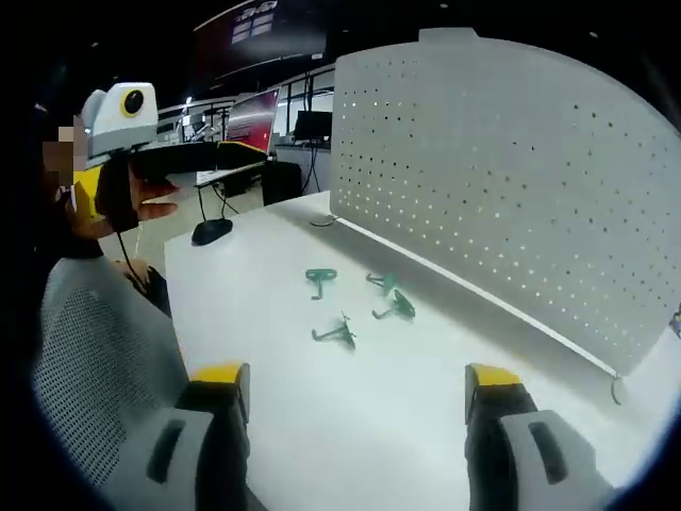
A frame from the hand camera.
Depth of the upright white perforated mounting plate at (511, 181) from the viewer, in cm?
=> 22.0 cm
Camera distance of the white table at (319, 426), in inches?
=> 6.0 in
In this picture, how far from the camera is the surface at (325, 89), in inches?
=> 144.1 in
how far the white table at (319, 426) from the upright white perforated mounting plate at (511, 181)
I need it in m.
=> 0.339 m
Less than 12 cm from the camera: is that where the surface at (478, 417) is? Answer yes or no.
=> yes
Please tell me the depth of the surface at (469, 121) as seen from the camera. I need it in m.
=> 0.225 m
